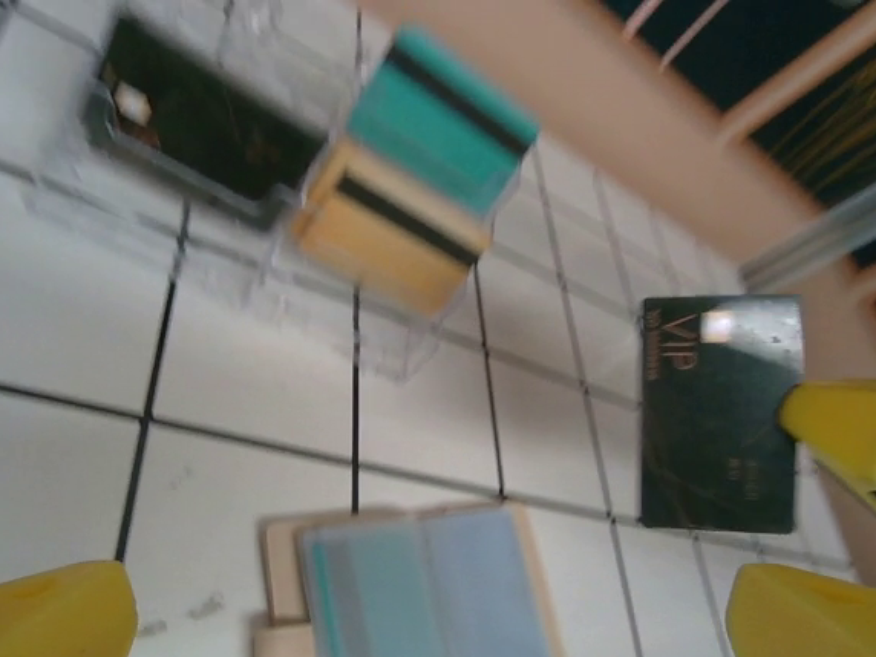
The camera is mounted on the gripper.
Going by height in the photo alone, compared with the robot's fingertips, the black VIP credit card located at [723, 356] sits higher.
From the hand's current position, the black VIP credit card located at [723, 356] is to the right.
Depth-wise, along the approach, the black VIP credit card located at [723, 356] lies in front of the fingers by 0.12 metres.
